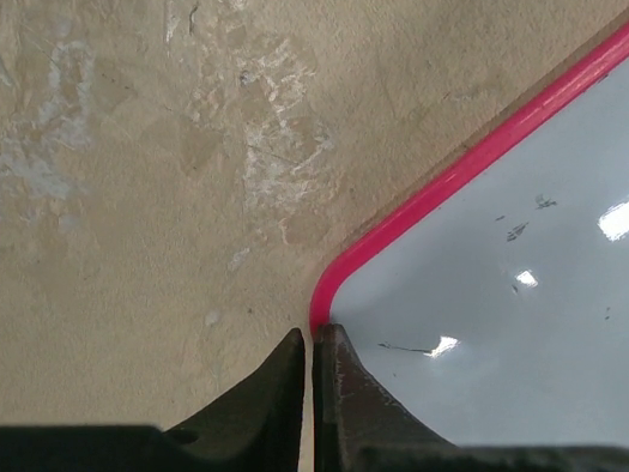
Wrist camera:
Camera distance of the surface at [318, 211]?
Estimated at 14 cm.
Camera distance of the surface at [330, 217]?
Estimated at 14 cm.
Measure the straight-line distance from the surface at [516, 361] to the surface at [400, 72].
Around 9 cm, point to point.
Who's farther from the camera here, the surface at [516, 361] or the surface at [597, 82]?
The surface at [516, 361], by depth.
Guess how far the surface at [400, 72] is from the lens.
I'd estimate 13 cm.
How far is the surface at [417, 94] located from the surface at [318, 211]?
I get 4 cm.
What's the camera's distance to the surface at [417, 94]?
It's about 13 cm away.
